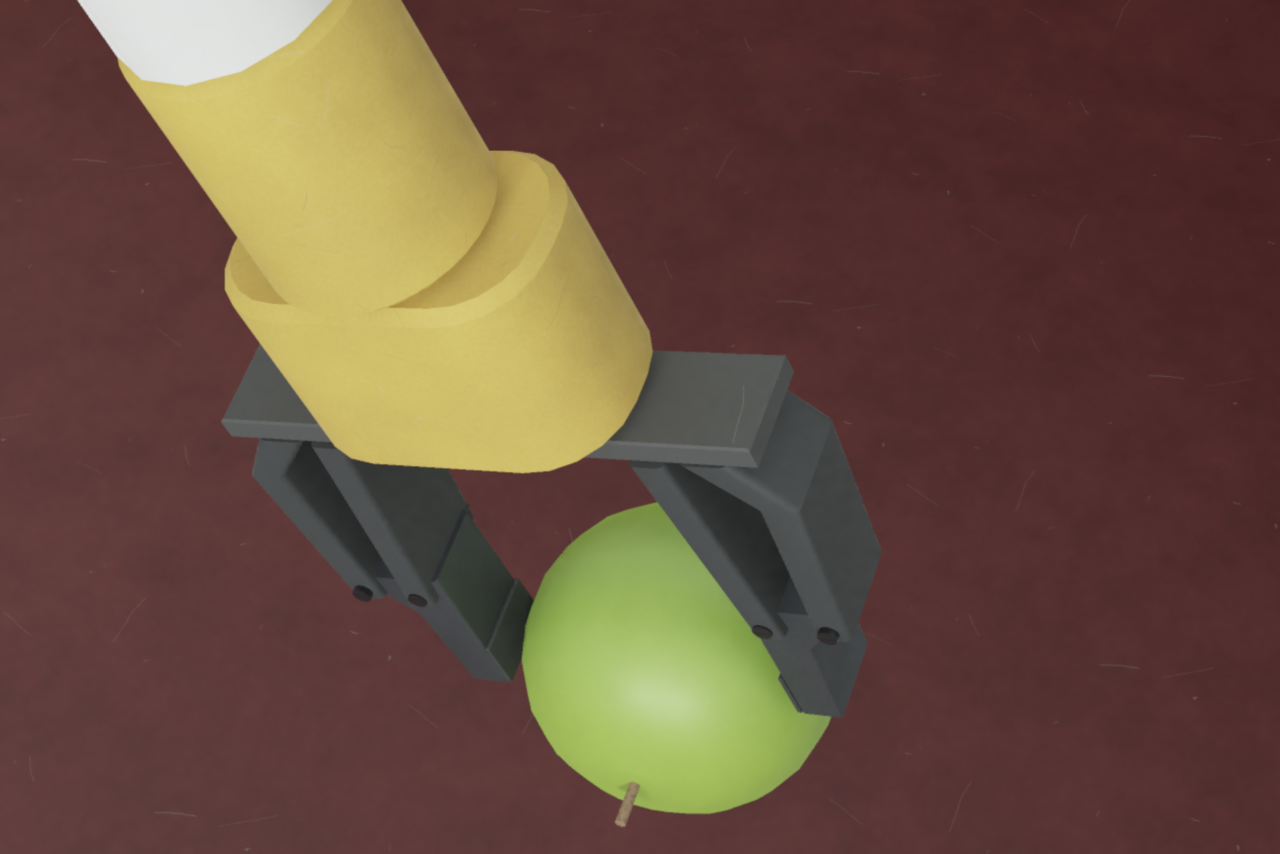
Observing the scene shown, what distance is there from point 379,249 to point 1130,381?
1584 mm

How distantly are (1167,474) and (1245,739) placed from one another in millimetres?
235

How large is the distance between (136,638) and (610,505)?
34.0 centimetres

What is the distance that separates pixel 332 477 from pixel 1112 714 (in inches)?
51.09

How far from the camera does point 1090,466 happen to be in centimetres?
196.1

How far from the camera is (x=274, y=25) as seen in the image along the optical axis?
455mm

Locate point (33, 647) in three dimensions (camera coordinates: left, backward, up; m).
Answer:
(0.401, -1.811, -0.146)

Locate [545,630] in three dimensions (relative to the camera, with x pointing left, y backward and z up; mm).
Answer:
(21, -616, -46)

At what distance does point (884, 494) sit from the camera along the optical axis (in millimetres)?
1935

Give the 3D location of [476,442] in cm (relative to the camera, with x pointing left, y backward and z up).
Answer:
(3.2, -53.0, -0.3)

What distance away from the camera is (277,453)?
1.908ft

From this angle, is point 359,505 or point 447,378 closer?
point 447,378

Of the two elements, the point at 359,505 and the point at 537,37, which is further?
the point at 537,37

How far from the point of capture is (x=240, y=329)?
2.021 m

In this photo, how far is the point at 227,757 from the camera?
1757 millimetres

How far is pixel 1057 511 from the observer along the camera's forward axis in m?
1.930

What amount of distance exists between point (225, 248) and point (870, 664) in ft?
1.992

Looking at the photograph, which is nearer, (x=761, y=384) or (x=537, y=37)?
(x=761, y=384)

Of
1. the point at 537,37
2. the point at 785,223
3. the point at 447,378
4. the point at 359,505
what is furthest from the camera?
the point at 537,37

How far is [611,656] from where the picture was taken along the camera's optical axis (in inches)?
23.71

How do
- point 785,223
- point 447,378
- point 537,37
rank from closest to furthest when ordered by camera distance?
point 447,378 < point 785,223 < point 537,37

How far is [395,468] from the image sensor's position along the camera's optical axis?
59.1cm

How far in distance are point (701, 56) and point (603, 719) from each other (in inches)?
66.74
